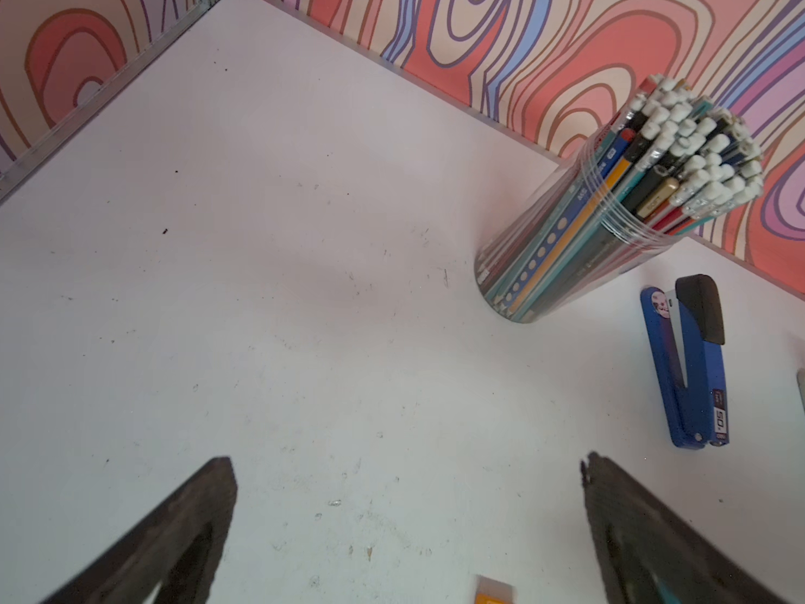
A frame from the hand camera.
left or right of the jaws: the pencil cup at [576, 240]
Right
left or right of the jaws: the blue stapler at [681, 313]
Right
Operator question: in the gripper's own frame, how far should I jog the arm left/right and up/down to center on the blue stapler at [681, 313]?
Right 26.9 centimetres, down 10.5 centimetres
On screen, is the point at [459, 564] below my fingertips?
Yes
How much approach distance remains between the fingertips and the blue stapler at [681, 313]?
23.9 centimetres
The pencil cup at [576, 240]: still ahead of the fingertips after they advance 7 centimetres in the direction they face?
Yes
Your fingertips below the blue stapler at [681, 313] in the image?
Yes
